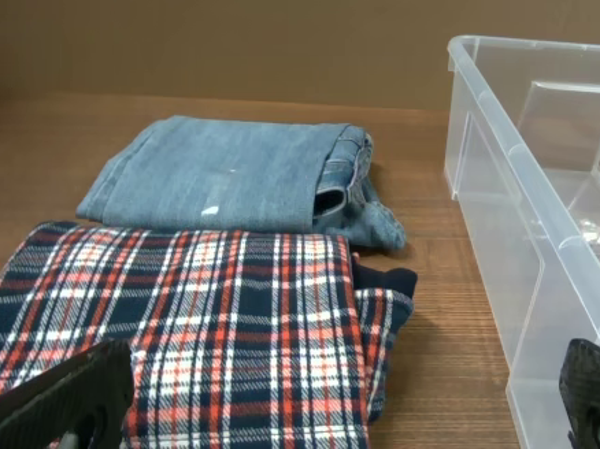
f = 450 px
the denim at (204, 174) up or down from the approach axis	Down
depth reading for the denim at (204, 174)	37.0 cm
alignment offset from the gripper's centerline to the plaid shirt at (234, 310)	Left 6.5 cm; down 9.3 cm
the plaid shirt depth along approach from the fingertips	12.9 cm
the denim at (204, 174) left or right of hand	Left
